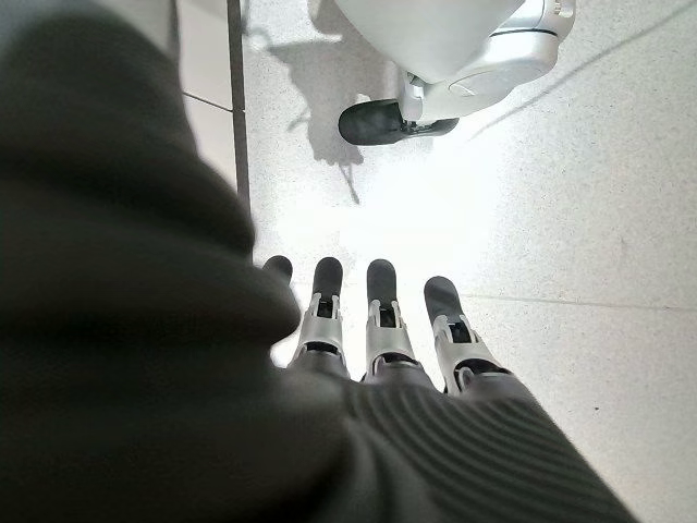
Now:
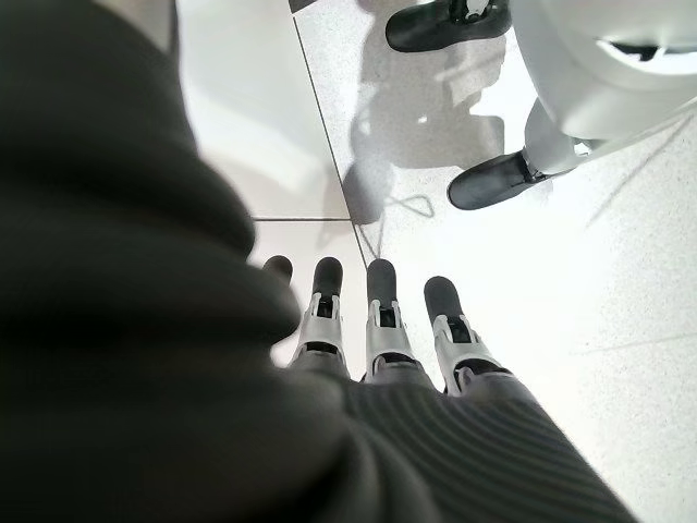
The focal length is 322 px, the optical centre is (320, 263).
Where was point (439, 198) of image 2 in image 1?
[329, 123]
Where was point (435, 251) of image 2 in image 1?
[312, 174]
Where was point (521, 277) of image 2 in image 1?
[375, 218]
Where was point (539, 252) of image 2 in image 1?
[396, 200]
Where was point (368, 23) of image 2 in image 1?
out of view
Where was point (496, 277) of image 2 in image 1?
[355, 213]
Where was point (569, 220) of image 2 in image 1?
[426, 179]
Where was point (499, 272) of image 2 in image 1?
[359, 210]
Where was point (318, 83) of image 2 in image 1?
out of view
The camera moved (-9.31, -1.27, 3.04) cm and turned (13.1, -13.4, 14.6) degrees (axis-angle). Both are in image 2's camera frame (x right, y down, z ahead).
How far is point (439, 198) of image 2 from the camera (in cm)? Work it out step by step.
Same point in image 1: (329, 123)
Lens distortion: small
Without the rotation = (329, 123) rotated by (-13.1, 13.4, -14.6) degrees = (377, 194)
Disparity in x = 377 - 439 = -62 px
Pixels from centre = 377 - 320 = 57 px
Depth = (focal length * move right - pixels from centre * move ahead) / disparity = (322 * (-9.31) - 57 * 3.04) / (-62) = (-2997.82 - 173.28) / (-62) = -3171.1 / (-62) = 51.1 cm
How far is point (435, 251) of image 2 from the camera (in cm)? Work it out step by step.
Same point in image 1: (312, 174)
Lens distortion: small
Without the rotation = (312, 174) rotated by (-13.1, 13.4, -14.6) degrees = (374, 244)
Disparity in x = 374 - 435 = -61 px
Pixels from centre = 374 - 320 = 54 px
Depth = (focal length * move right - pixels from centre * move ahead) / disparity = (322 * (-9.31) - 54 * 3.04) / (-61) = (-2997.82 - 164.16) / (-61) = -3161.98 / (-61) = 51.8 cm
